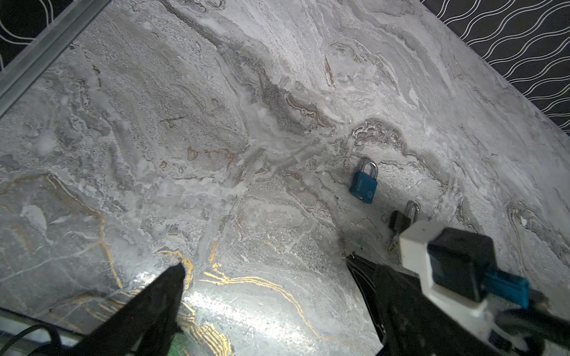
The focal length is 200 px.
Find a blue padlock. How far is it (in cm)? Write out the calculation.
Location: (363, 188)
Opposite edges: (354, 176), (377, 184)
Apparent size = √((377 - 354)² + (184 - 176)²) = 24 px
True size ≈ 3.9 cm
Depth = focal length · true size / apparent size = 200 · 3.9 / 24 = 32.5 cm
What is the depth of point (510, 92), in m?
0.493
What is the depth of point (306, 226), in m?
0.278
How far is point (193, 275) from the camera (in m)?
0.227
